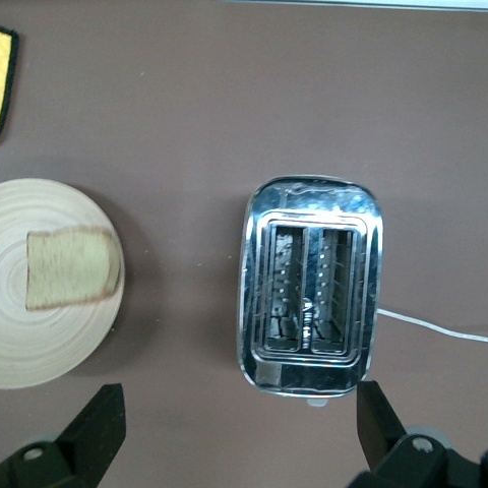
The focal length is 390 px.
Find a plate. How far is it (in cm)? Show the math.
Location: (0, 337)
Endpoints: (32, 179), (32, 385)
Span in the image = 385 - 179 = 206 px
Physical span ≈ 30.9 cm
Distance = focal length × physical span / span in the image = 390 × 30.9 / 206 = 58.5 cm
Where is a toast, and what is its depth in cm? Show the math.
Location: (69, 268)
Endpoints: (27, 272), (120, 260)
Span in the image = √((120 - 27)² + (272 - 260)²) = 94 px
Physical span ≈ 14.6 cm
Distance = focal length × physical span / span in the image = 390 × 14.6 / 94 = 60.6 cm
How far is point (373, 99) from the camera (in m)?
0.60
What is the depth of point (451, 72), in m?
0.60
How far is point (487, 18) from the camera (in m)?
0.60
